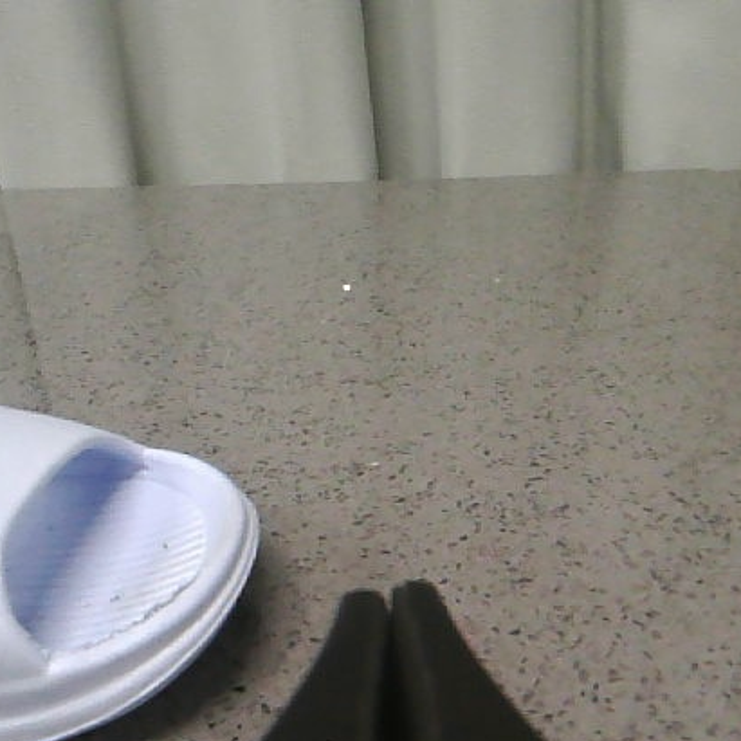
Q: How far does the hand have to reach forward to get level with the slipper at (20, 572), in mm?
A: 74
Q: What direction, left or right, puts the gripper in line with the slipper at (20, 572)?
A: left
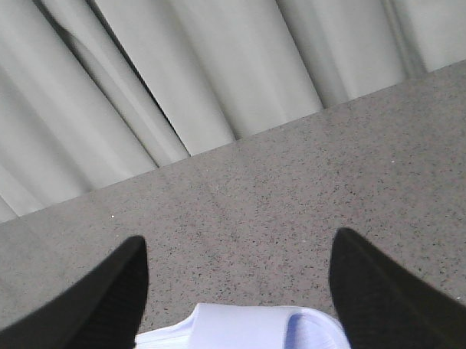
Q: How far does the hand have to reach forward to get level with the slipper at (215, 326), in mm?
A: 136
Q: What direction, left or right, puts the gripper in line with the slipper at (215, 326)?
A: left
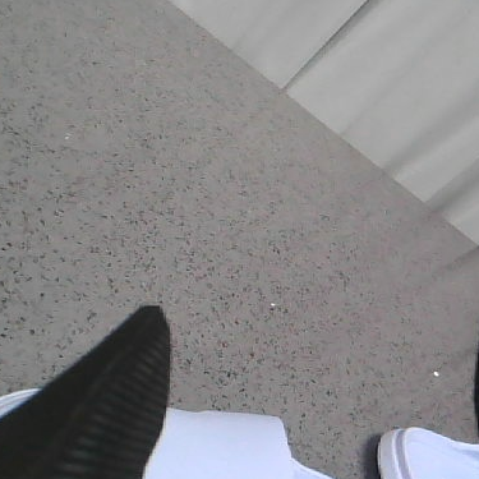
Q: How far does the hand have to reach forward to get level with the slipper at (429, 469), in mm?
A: 196
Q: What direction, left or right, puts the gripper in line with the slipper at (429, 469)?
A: right
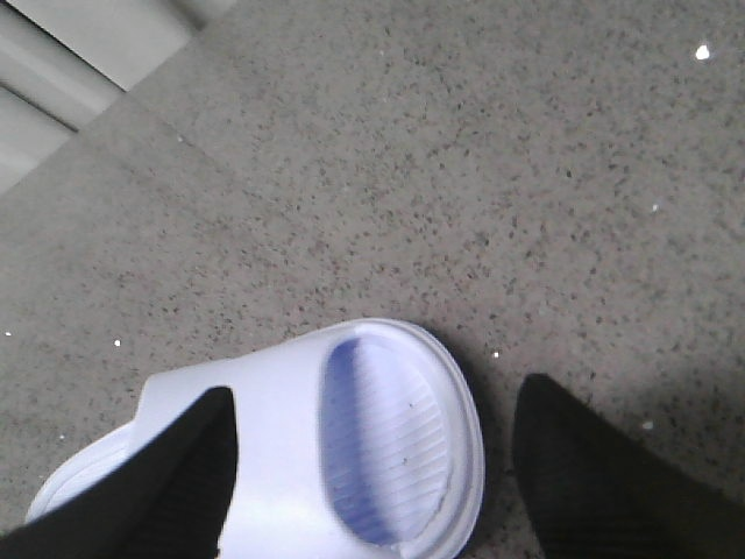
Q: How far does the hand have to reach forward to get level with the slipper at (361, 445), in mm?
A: 74
